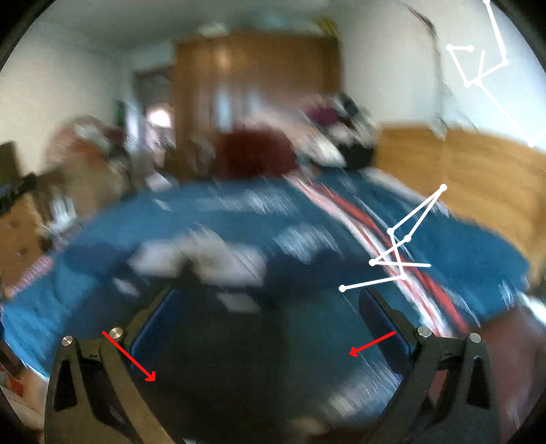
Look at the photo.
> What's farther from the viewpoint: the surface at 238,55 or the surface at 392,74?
surface at 238,55
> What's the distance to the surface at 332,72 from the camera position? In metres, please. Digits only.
1.95
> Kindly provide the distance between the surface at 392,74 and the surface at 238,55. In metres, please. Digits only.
1.69
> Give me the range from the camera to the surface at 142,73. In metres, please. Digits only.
1.93
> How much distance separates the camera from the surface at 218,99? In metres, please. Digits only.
1.94
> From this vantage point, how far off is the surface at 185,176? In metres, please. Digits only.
2.05
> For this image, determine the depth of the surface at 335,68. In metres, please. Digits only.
1.90
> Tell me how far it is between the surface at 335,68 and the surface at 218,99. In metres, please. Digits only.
1.43
